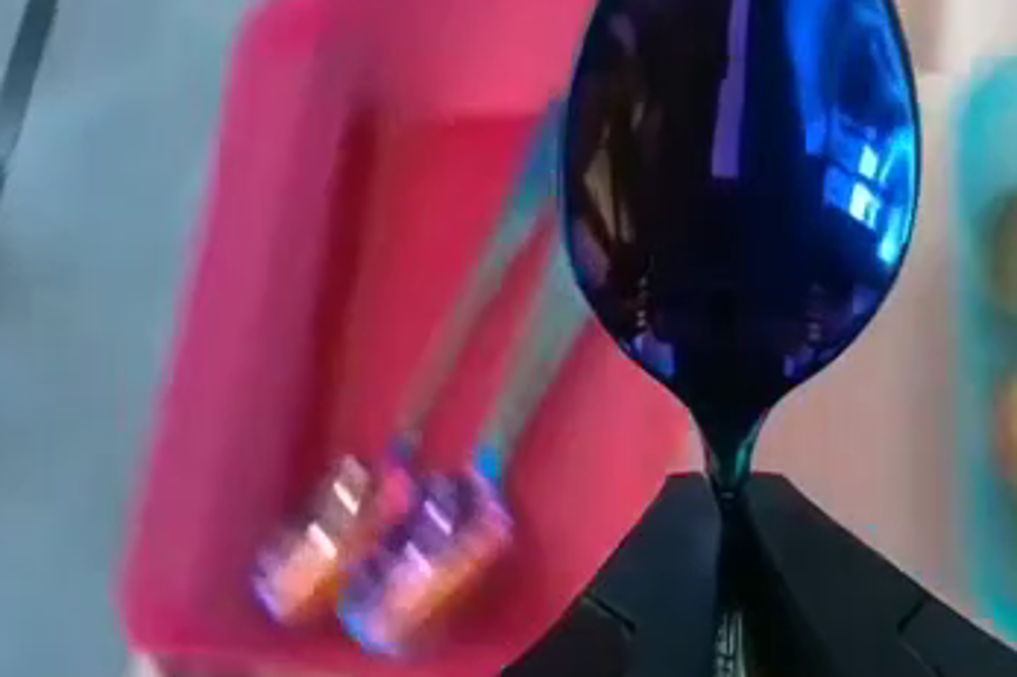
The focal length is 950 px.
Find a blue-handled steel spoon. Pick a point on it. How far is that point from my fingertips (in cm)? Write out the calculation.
Where the fingertips would meet: at (736, 523), depth ≈ 11.0 cm
Blue-handled steel spoon: at (742, 124), depth ≈ 9.4 cm
Ahead = object depth − fingertip depth = 9.4 − 11.0 = -1.6 cm
Right of the fingertips ≈ -0.1 cm
Down from the fingertips ≈ -4.2 cm
Total distance = √(ahead² + right² + down²) = √((-1.6)² + (-0.1)² + (-4.2)²) = 4.5 cm
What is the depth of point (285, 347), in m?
0.286
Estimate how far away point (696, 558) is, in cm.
8.2
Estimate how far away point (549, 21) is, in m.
0.261
